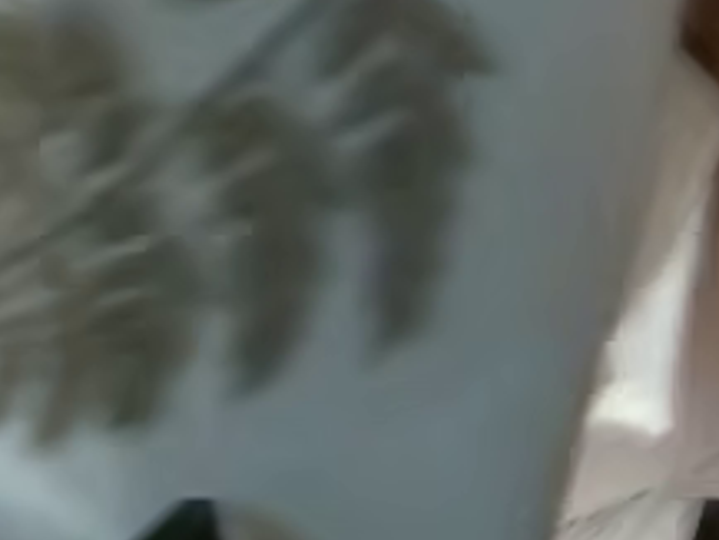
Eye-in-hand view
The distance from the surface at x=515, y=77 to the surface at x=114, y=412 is 67 mm.
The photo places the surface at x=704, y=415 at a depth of 136 mm.
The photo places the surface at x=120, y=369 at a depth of 142 mm.
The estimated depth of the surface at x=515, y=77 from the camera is 127 mm.
